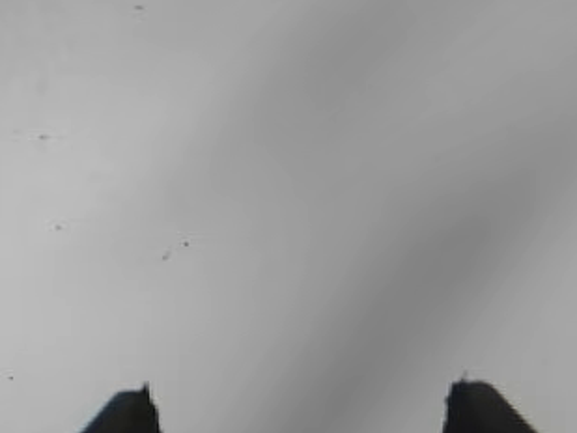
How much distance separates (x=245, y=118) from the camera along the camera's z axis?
1.023 feet

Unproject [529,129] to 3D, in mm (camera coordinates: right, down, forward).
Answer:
(84, -30, 321)

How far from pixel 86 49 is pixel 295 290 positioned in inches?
4.20

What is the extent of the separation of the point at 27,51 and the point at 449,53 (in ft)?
0.456

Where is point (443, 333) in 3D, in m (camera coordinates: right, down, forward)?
(0.057, 0.043, 0.330)

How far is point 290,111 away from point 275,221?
0.125 feet

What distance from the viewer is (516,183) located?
32.4 cm

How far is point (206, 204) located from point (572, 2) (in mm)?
142

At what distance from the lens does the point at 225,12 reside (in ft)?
1.003

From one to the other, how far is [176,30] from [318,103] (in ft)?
0.171

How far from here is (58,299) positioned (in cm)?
31.6

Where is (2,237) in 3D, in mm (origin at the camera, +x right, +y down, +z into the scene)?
(-96, 7, 312)

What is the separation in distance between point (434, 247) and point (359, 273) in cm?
2.8

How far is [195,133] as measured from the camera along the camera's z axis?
0.311 metres

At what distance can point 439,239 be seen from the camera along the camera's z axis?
0.325m

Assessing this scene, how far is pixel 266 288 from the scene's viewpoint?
32.2cm

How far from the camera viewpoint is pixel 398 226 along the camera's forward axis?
0.322 metres

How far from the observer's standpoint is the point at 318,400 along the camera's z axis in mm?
331
